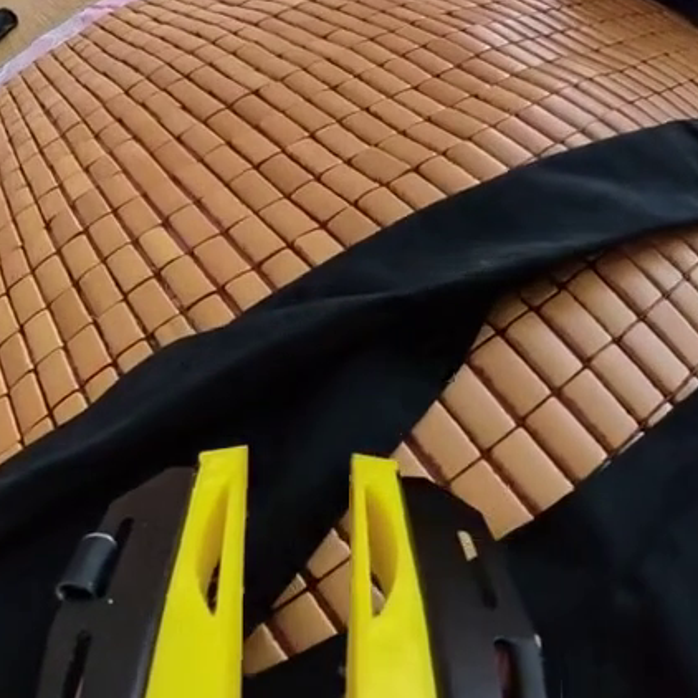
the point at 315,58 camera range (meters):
0.381
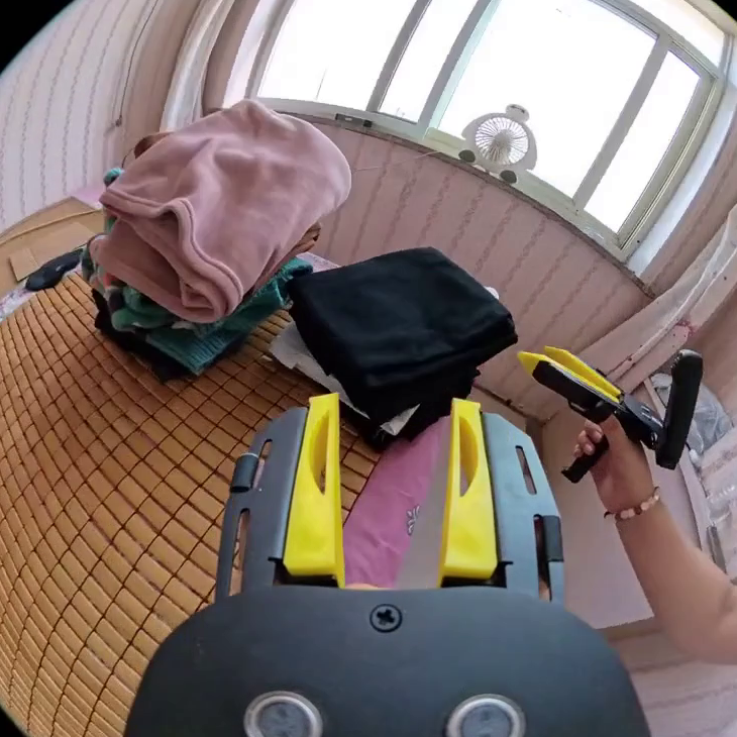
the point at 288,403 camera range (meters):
0.409
